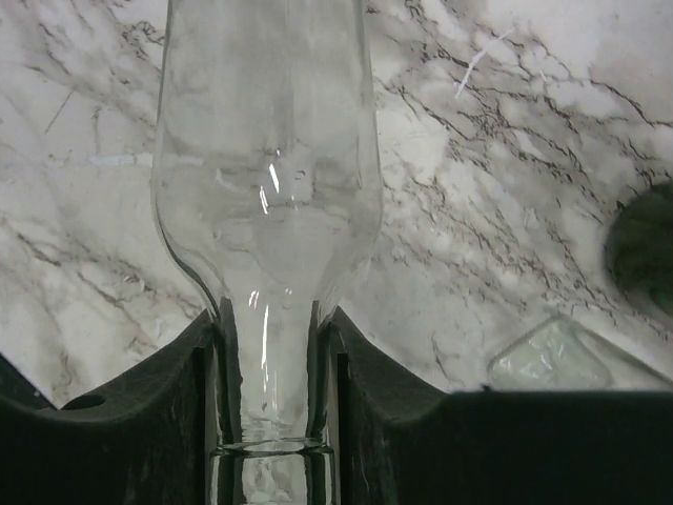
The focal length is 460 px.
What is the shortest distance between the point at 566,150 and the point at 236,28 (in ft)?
0.552

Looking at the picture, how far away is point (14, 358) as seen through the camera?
259mm

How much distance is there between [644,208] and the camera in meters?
0.221

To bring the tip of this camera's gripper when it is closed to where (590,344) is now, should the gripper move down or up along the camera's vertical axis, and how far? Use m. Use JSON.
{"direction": "down", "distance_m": 0.029}

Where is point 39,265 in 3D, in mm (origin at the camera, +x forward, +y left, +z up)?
(249, 173, -8)

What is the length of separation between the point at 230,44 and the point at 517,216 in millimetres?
161

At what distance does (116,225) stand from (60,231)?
34 mm

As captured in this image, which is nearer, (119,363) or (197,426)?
(197,426)

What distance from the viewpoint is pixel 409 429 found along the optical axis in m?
0.045

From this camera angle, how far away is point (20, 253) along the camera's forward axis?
24.8 cm

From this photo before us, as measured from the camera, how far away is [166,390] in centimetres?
7.7

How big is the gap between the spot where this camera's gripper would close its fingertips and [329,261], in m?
0.048

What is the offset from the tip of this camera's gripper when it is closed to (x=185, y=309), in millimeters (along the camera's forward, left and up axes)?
(104, 67, -13)

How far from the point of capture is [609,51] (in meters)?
0.228

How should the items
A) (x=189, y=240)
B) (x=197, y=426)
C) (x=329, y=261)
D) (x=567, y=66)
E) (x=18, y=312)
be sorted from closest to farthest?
(x=197, y=426), (x=189, y=240), (x=329, y=261), (x=567, y=66), (x=18, y=312)

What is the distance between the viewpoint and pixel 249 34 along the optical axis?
0.183 metres

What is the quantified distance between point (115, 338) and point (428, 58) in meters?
0.229

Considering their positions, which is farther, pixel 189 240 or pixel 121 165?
pixel 121 165

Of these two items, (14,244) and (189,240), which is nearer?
(189,240)

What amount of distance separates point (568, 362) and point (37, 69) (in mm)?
326

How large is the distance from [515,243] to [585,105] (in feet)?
0.241

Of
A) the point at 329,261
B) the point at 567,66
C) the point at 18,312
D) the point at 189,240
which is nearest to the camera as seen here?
the point at 189,240

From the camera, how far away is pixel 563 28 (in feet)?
0.743

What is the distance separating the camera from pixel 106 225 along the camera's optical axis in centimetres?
24.5

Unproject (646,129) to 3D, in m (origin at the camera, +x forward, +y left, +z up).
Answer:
(0.234, -0.149, 0.059)

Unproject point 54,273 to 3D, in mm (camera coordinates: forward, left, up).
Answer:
(250, 164, -12)

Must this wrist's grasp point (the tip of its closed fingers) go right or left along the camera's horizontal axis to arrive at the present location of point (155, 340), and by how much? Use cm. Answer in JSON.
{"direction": "left", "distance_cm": 8.6}
